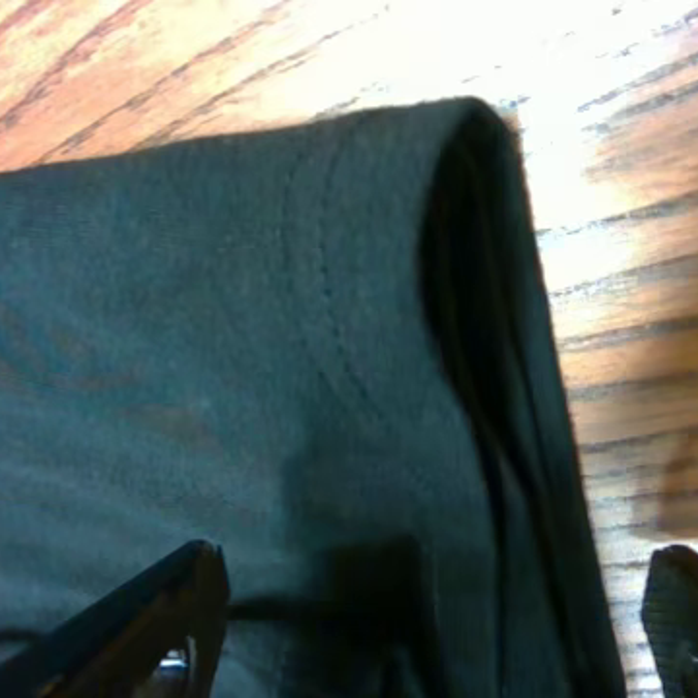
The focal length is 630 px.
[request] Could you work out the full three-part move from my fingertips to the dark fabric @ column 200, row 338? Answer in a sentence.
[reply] I'd say 42 mm left, 26 mm up and 31 mm forward.
